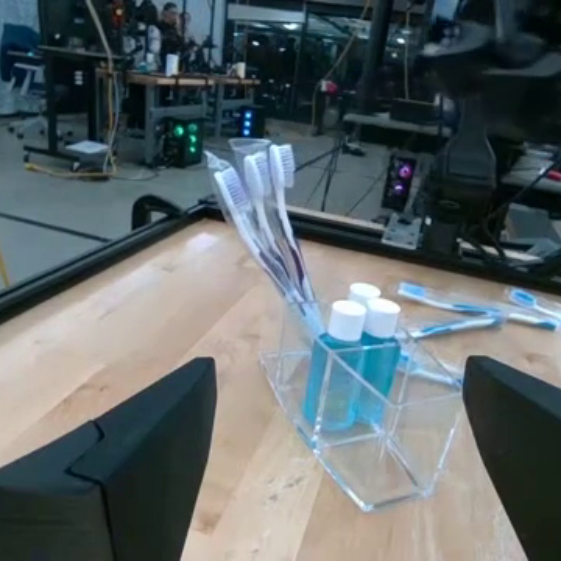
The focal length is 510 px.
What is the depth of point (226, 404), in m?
0.375
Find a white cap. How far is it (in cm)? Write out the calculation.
Position in the image: (346, 318)
Opposite edges: (343, 340), (351, 301)
Apparent span = √((351 − 343)² + (340 − 301)²) = 40 px
Actual span ≈ 2.7 cm
Distance = focal length × actual span ÷ apparent span = 510 × 2.7 ÷ 40 = 34.4 cm
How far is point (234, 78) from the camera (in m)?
3.633
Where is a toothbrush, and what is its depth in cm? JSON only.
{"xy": [524, 298], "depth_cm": 62.2}
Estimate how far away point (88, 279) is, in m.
0.531
